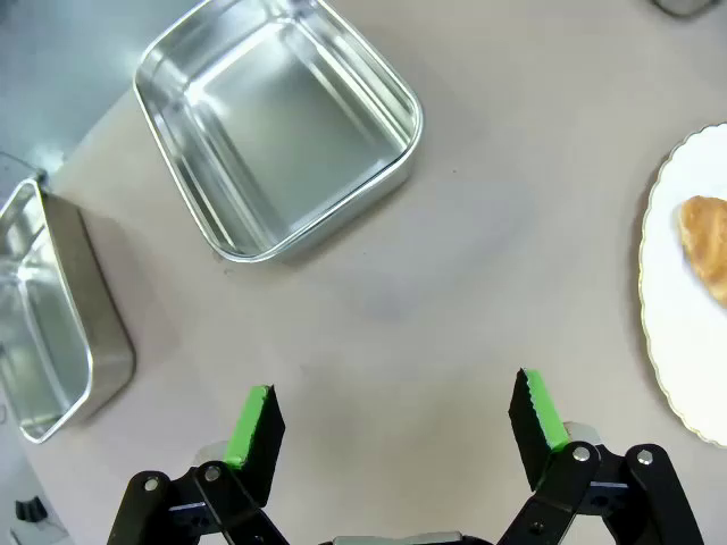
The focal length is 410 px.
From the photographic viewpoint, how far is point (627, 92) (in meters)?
0.221

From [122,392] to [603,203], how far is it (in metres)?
0.359

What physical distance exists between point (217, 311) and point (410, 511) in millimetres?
178

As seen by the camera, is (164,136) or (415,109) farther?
(164,136)

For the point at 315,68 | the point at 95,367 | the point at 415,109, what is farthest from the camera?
the point at 315,68

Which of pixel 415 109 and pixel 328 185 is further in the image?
pixel 328 185

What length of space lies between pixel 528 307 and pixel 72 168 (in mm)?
382

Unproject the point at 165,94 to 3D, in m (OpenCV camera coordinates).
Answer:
(-0.138, -0.128, 0.244)

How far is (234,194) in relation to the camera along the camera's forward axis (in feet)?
0.838

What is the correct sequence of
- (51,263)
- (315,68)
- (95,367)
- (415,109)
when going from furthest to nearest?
(51,263) > (315,68) > (95,367) > (415,109)

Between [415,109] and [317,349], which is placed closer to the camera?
[415,109]

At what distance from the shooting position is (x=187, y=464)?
25.4cm

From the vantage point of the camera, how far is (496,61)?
9.41 inches

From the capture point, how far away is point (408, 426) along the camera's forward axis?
0.759 ft

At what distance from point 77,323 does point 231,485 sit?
0.200m

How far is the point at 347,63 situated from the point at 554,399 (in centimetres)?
25.2

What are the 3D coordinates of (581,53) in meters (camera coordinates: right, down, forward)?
(0.151, -0.156, 0.229)

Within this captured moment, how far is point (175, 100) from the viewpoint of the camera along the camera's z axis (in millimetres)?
252

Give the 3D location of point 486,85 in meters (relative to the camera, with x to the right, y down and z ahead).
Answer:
(0.080, -0.125, 0.239)

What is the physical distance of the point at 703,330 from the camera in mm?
194

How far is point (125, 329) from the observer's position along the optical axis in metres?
0.271

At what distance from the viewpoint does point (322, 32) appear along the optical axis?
0.826 ft

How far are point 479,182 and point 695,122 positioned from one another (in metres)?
0.178
